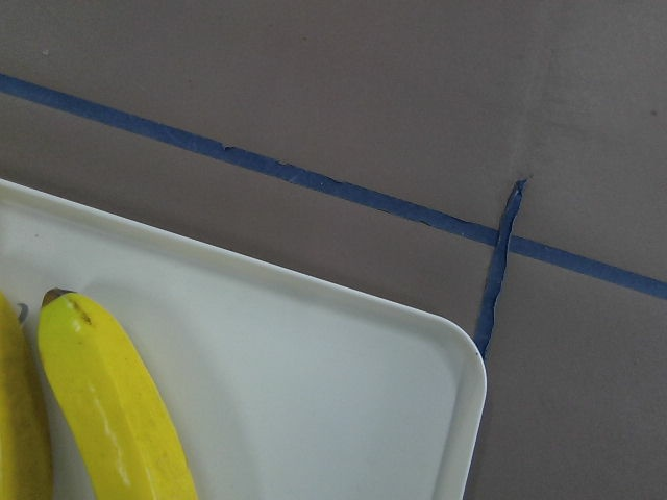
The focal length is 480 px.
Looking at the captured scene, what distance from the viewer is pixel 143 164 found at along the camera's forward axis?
0.262 m

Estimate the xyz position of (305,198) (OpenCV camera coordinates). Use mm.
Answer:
(-16, -30, 270)

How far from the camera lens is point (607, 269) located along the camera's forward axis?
0.931 feet

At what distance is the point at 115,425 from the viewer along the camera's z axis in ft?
0.680

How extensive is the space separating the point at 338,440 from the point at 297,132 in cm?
16.8

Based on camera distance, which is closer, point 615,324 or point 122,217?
point 122,217

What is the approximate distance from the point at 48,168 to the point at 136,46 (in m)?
0.083

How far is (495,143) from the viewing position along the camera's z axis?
0.288 m

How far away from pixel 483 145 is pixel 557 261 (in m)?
0.080

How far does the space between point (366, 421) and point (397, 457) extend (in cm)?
2.4

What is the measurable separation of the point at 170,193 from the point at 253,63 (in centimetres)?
9.0

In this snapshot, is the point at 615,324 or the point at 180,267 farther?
the point at 615,324

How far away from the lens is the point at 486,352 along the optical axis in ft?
0.877

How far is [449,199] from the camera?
279 millimetres

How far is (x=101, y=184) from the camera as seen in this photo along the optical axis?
0.846 ft

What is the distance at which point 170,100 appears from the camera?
0.270 m

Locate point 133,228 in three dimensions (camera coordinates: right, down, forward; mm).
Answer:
(-103, -12, 250)

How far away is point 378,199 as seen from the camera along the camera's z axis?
27.4 centimetres

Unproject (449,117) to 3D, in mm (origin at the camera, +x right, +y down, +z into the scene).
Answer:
(69, -80, 287)

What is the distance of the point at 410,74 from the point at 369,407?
0.632ft
